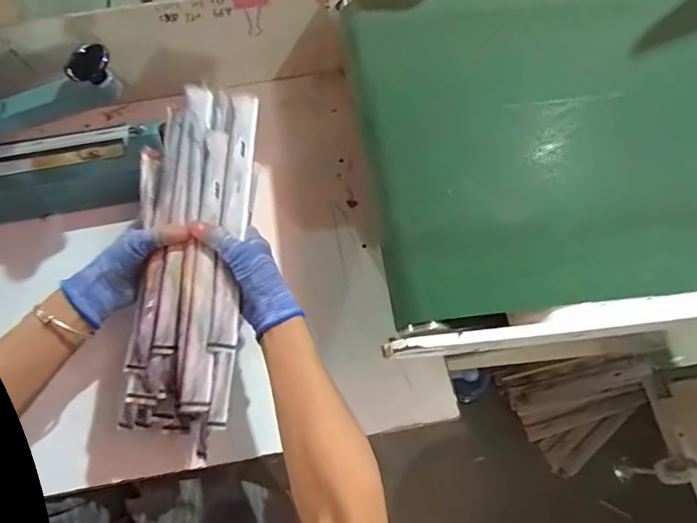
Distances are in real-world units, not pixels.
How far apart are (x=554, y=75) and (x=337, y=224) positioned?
29.8 cm

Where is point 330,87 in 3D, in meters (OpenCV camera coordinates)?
(-0.028, -0.250, 0.673)

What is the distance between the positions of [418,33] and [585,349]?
50.6 centimetres

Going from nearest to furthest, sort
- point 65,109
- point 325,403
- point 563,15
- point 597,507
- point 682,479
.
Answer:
point 325,403, point 65,109, point 563,15, point 682,479, point 597,507

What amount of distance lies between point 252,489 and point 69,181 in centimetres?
42.2

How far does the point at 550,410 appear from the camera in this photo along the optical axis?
979 millimetres

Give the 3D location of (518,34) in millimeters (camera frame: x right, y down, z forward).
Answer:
(188, -254, 543)

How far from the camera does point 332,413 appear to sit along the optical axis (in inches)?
14.80

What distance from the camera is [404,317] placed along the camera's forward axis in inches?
17.03

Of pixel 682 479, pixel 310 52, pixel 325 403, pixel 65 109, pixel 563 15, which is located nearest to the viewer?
pixel 325 403

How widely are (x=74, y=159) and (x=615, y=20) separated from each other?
63.4cm

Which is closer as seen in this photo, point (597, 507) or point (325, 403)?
point (325, 403)

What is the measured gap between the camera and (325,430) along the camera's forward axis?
36.7 centimetres

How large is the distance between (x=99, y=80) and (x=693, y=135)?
60.9 cm

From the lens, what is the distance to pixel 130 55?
0.60 meters

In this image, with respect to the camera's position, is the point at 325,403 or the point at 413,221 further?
the point at 413,221

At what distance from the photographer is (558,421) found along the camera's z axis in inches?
38.54

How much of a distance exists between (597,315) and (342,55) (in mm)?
457

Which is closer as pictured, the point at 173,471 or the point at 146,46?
the point at 173,471

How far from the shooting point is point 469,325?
0.41 meters

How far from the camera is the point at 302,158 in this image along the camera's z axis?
2.096 ft

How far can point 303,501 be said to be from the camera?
34.0 cm

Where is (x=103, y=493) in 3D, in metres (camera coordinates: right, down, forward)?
(-0.266, 0.251, 0.483)
